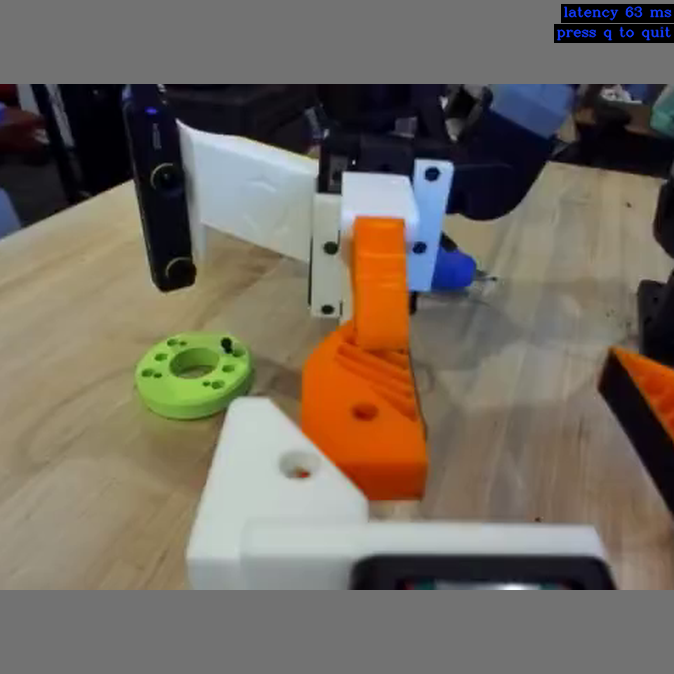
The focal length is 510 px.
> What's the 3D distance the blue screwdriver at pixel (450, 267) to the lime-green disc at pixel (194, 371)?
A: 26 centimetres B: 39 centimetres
A
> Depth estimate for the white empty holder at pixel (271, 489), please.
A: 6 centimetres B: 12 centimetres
B
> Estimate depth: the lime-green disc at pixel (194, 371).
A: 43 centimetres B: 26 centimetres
A
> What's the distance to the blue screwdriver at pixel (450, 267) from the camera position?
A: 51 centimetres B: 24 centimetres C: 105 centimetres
A
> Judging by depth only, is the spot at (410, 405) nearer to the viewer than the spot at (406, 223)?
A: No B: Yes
B
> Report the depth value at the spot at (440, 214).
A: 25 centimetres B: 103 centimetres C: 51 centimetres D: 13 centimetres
A
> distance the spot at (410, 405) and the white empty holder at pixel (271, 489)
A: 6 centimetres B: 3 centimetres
A
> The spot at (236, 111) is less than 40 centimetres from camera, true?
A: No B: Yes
A
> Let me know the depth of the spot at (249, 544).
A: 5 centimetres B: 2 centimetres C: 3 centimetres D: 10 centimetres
D
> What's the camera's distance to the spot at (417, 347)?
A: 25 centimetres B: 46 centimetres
B
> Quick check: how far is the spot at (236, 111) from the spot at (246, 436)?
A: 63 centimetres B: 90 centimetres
A
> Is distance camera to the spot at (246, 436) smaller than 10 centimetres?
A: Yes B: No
B
